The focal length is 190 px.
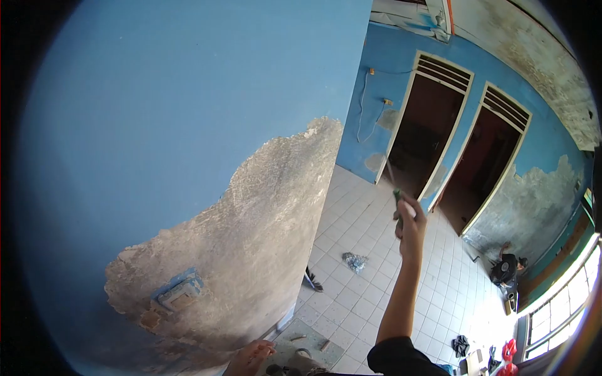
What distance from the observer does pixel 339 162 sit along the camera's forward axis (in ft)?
11.46

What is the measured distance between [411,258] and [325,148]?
0.32m

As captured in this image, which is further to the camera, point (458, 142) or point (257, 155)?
point (458, 142)

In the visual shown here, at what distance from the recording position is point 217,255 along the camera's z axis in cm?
33.2

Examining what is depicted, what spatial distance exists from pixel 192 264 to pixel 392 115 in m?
3.15

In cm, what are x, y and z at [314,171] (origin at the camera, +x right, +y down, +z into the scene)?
(0.9, -4.7, 48.3)

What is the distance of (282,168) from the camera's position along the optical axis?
0.37 m

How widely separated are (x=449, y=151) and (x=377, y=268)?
6.496 feet

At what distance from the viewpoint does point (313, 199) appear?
562 millimetres

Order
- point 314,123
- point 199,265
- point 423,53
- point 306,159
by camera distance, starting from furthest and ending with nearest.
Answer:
1. point 423,53
2. point 306,159
3. point 314,123
4. point 199,265

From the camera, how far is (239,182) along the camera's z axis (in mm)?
297

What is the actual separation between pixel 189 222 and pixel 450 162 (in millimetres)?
3085

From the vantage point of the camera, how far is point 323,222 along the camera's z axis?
8.151 ft

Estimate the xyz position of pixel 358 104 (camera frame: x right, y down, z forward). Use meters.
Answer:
(0.780, -1.421, 2.896)

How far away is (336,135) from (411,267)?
35.2cm

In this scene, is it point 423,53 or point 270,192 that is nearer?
point 270,192

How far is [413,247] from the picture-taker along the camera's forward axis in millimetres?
320

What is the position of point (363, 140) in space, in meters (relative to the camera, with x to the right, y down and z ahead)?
(0.848, -0.823, 3.015)

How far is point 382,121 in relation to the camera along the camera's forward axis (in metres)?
2.78

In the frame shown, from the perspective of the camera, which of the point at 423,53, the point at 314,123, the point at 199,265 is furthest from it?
the point at 423,53

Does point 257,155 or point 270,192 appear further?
point 270,192

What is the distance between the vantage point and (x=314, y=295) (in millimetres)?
1685

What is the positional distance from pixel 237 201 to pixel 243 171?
57mm
